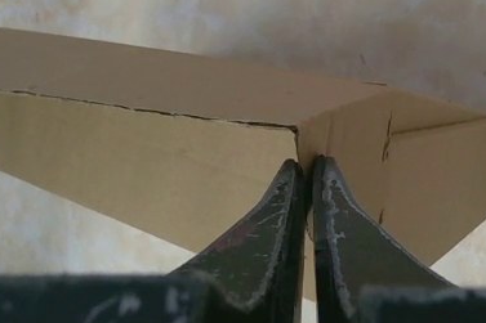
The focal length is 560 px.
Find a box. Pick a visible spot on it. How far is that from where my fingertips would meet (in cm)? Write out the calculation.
Where the fingertips would meet: at (310, 168), depth: about 14.9 cm
Box: at (152, 133), depth: about 22.1 cm
Ahead = object depth - fingertip depth = 22.1 - 14.9 = 7.2 cm
Right of the fingertips: about -6.4 cm
Down from the fingertips: about -0.4 cm
Straight-line distance = sqrt(ahead^2 + right^2 + down^2) = sqrt(7.2^2 + (-6.4)^2 + (-0.4)^2) = 9.6 cm
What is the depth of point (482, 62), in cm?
34.4
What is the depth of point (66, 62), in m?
0.230
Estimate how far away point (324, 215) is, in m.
0.102
